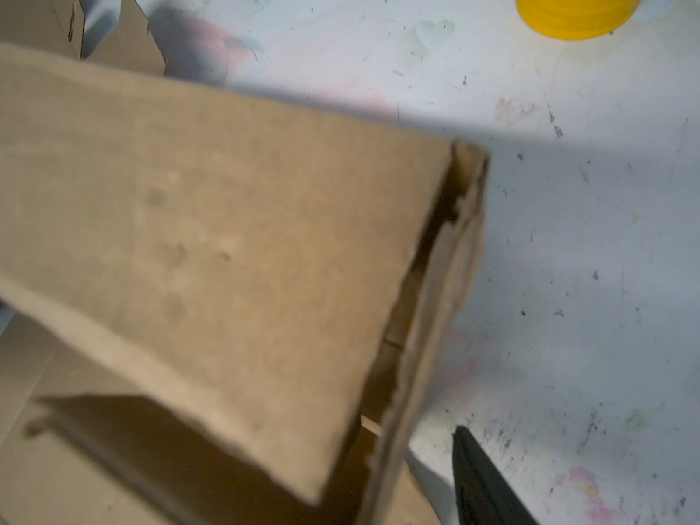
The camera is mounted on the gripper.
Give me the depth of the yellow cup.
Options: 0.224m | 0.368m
0.224m
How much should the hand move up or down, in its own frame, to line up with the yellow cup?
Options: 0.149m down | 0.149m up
0.149m up
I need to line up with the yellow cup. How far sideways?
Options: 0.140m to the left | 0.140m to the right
0.140m to the right
